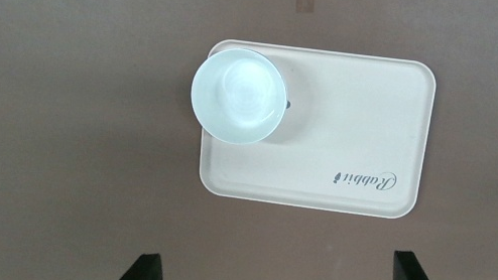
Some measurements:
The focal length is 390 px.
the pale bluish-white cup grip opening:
118 mm.
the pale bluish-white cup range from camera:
526 mm.
